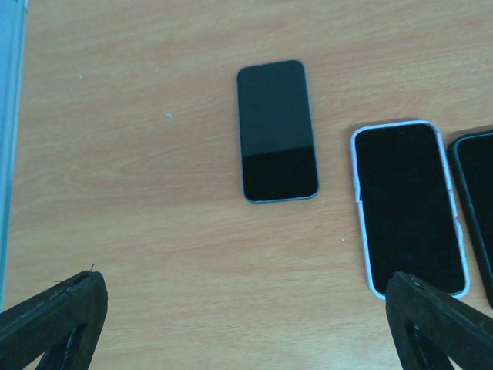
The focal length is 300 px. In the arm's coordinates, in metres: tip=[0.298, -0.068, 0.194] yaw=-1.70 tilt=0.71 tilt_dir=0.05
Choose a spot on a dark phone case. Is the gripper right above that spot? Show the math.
Dark phone case: at (474, 231)
Going straight down, the gripper lands at: (278, 269)
Offset right in the picture ≈ 0.160 m
Offset up in the picture ≈ 0.032 m
Picture right, in the arm's axes = (cos(yaw), sin(yaw)) = (cos(-1.70), sin(-1.70)) = (-0.129, -0.992)
Picture up, in the arm's axes = (-sin(yaw), cos(yaw)) = (0.992, -0.129)
Move = offset right × picture right + offset up × picture up = 0.160 × (-0.129, -0.992) + 0.032 × (0.992, -0.129) = (0.011, -0.163) m
New position = tip + move = (0.298, -0.068) + (0.011, -0.163) = (0.309, -0.231) m
Distance to move = √(0.011² + (-0.163)²) = 0.163 m
Lined up (within 0.02 m)? 0.163 ≥ 0.02, so no
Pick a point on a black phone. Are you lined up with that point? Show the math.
Black phone: at (470, 152)
Going straight down, the gripper lands at: (278, 269)
Offset right in the picture ≈ 0.166 m
Offset up in the picture ≈ 0.099 m
Picture right, in the arm's axes = (cos(yaw), sin(yaw)) = (cos(-1.70), sin(-1.70)) = (-0.129, -0.992)
Picture up, in the arm's axes = (-sin(yaw), cos(yaw)) = (0.992, -0.129)
Move = offset right × picture right + offset up × picture up = 0.166 × (-0.129, -0.992) + 0.099 × (0.992, -0.129) = (0.077, -0.177) m
New position = tip + move = (0.298, -0.068) + (0.077, -0.177) = (0.375, -0.245) m
Distance to move = √(0.077² + (-0.177)²) = 0.193 m
Lined up (within 0.02 m)? 0.193 ≥ 0.02, so no
